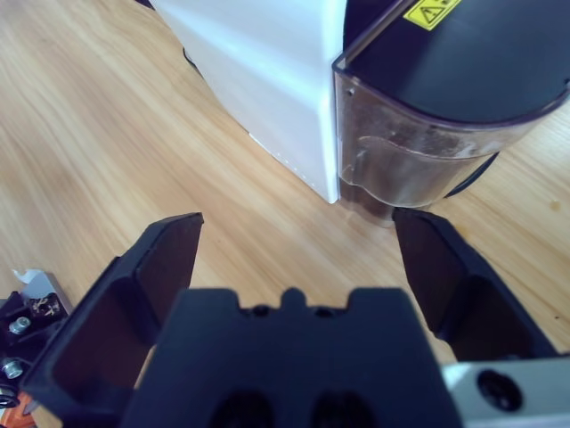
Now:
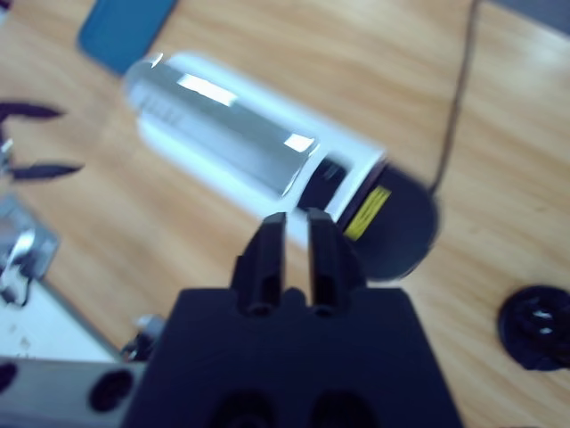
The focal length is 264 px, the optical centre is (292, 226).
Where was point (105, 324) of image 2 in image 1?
out of view
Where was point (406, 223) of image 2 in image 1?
[540, 11]
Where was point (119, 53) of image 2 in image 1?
out of view
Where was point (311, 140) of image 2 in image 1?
out of view
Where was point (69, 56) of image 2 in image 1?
out of view
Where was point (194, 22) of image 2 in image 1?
out of view
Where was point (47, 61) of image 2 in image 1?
out of view
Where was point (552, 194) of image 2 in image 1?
out of view
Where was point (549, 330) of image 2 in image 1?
out of view
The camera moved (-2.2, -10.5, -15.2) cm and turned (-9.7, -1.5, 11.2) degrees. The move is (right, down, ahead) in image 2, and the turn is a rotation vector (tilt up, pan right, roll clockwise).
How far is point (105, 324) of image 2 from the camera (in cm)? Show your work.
Same point in image 1: out of view, so can't triangulate
Depth ≈ 49.8 cm
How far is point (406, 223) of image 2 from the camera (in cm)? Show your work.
Same point in image 1: (540, 11)
Lens distortion: too large to triangulate
Depth ≈ 22.3 cm
